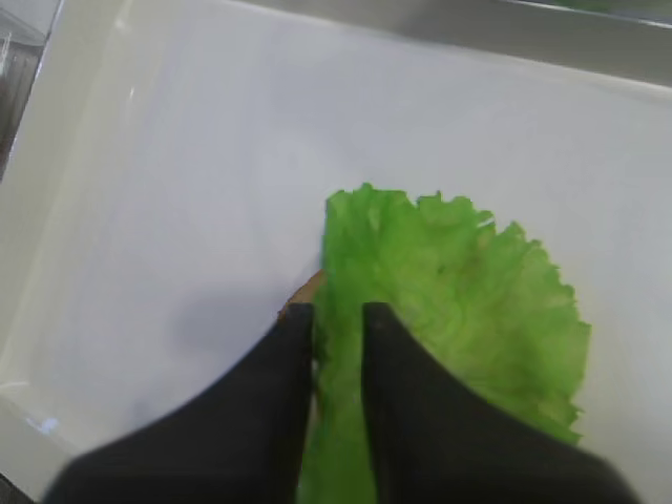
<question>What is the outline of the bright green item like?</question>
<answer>It has a ruffled, wavy outline.</answer>
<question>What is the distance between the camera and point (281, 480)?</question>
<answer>0.073 m</answer>
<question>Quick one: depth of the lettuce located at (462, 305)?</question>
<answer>0.163 m</answer>
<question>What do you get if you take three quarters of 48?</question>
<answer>36</answer>
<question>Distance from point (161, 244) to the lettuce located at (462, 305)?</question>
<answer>0.148 m</answer>
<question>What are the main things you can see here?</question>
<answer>Lettuce leaf, white tray, dark gripper fingers</answer>
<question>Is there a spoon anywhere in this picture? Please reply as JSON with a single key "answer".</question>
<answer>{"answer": "no"}</answer>
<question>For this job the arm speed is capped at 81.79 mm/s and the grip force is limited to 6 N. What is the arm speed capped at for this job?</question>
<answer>81.79 mm/s</answer>
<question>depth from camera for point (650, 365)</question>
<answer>0.164 m</answer>
